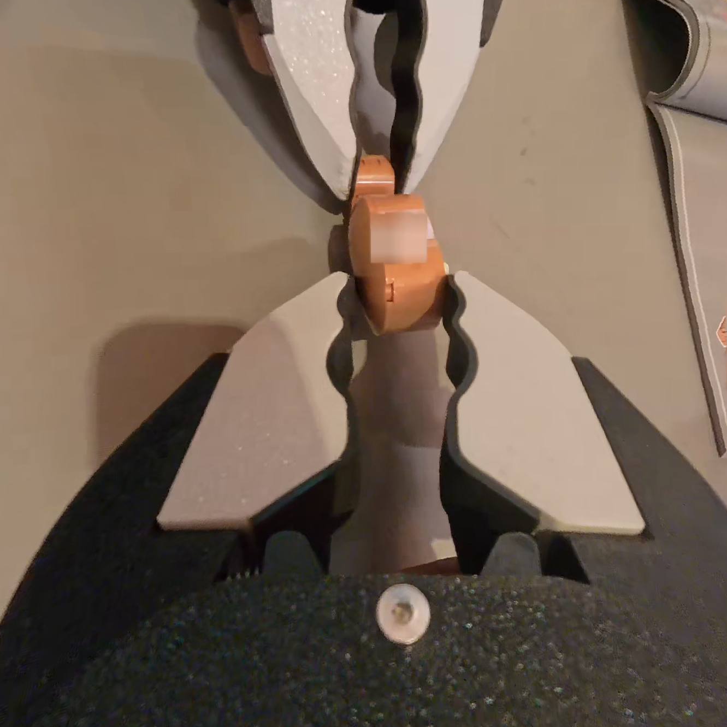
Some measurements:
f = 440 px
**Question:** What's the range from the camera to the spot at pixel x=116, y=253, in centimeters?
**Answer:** 15.4 cm

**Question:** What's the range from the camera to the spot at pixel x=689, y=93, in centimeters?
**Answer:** 20.0 cm

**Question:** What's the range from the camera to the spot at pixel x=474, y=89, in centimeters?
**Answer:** 19.8 cm

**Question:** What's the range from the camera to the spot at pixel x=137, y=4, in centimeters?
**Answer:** 17.2 cm

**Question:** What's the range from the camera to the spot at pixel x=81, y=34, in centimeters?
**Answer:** 16.5 cm

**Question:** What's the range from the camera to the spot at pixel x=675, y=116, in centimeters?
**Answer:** 21.3 cm

